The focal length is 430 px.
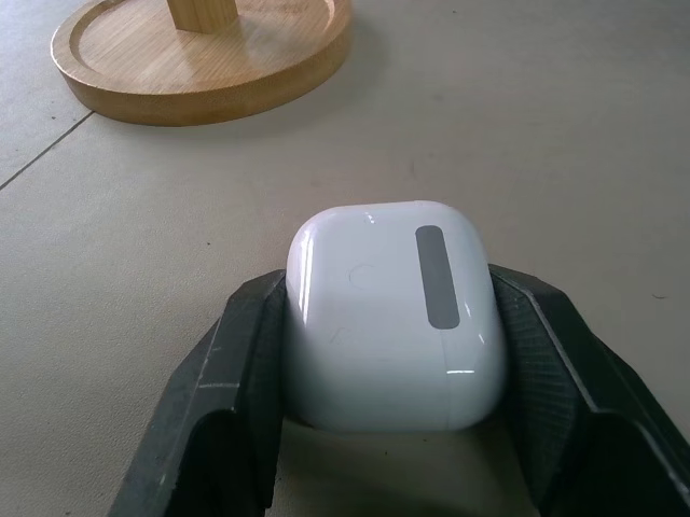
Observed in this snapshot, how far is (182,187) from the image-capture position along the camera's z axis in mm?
143

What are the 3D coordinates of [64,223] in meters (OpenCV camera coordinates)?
(-0.091, -0.012, 0.136)

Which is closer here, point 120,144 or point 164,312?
point 164,312

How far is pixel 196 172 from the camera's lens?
148 mm

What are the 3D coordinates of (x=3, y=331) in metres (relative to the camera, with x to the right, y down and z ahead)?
(-0.090, 0.019, 0.110)

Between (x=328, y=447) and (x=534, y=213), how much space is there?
0.084 meters

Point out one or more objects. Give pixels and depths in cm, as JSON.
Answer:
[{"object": "small white earbud case", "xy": [392, 311], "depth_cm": 8.0}]

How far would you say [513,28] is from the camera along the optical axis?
193 millimetres

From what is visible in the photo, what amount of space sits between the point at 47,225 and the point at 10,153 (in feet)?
0.181

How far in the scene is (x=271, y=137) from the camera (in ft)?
0.517

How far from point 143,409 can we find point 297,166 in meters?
0.087

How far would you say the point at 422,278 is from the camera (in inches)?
3.34

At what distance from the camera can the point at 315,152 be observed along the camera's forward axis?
0.149m

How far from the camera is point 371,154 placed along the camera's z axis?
145mm

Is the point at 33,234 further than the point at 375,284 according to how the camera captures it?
Yes

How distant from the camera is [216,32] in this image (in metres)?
0.191

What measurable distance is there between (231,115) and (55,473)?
0.130 metres

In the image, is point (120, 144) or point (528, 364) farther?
point (120, 144)
